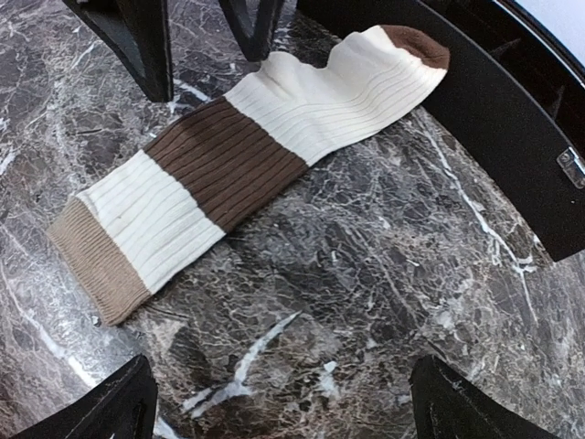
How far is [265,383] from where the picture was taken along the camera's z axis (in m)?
0.130

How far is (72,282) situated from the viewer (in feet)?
0.426

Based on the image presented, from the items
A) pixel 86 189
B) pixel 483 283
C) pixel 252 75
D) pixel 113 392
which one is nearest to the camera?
pixel 113 392

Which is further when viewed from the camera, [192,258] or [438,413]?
[192,258]

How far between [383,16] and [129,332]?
282 mm

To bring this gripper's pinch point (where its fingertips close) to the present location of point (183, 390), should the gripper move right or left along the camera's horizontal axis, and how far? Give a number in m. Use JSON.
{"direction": "left", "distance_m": 0.045}

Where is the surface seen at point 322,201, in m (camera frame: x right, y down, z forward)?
(0.022, -0.011, 0.178)

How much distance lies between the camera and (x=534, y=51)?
272 mm

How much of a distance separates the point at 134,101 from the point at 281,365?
0.184 meters

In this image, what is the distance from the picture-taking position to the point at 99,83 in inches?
7.29

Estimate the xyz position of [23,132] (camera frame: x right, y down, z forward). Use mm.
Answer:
(-178, -60, 157)

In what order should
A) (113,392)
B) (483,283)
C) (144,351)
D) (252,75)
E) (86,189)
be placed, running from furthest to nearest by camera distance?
(252,75)
(483,283)
(86,189)
(144,351)
(113,392)

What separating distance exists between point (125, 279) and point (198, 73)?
15.2 cm

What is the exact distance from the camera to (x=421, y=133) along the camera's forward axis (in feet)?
0.732

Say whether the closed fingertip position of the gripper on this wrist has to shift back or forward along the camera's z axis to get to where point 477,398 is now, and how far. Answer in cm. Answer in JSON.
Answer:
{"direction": "back", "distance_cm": 3.1}

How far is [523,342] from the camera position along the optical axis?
0.164 metres

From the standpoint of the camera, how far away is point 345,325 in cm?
14.9

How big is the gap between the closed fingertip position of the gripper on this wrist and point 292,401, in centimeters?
4.7

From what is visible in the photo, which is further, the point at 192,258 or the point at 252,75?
the point at 252,75

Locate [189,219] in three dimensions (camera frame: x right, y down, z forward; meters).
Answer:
(-0.047, 0.000, 0.151)

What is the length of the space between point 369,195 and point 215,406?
0.144 metres

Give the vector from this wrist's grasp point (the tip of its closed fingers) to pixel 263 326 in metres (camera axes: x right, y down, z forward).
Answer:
(-0.010, -0.002, 0.048)

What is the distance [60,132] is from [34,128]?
2.5 centimetres

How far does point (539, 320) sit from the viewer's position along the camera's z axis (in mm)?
174

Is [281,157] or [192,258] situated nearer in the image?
[192,258]

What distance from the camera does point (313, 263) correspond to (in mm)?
160

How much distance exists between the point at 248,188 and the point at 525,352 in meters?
0.217
